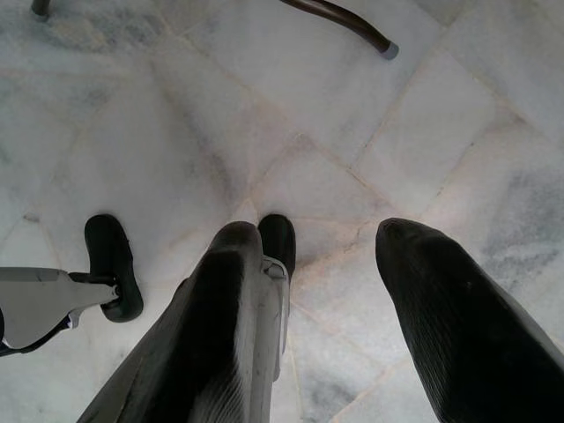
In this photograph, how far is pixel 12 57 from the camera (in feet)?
2.175

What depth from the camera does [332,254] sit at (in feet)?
2.084

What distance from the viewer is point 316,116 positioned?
0.634 meters

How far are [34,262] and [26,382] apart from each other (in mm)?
232

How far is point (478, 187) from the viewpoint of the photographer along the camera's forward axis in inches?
24.58

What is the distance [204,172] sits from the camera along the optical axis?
648mm

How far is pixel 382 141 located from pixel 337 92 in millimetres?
116

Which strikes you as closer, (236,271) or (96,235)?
(236,271)

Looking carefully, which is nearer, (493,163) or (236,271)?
(236,271)

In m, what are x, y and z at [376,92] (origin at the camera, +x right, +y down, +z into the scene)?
(0.166, -0.208, 0.628)

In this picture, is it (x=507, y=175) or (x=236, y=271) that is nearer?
(x=236, y=271)

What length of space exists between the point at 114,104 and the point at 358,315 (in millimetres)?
589

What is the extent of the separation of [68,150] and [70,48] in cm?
18.9

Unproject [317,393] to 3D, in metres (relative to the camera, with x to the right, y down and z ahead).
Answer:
(0.063, 0.334, 0.645)

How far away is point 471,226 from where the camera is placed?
62.6 cm

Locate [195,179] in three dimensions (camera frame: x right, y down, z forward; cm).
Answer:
(-16.0, -5.5, 64.9)

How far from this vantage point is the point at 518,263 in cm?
62.4

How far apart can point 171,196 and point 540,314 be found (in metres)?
0.690

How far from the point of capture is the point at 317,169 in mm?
635

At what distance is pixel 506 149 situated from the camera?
2.040 feet

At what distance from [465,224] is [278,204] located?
33.4 cm
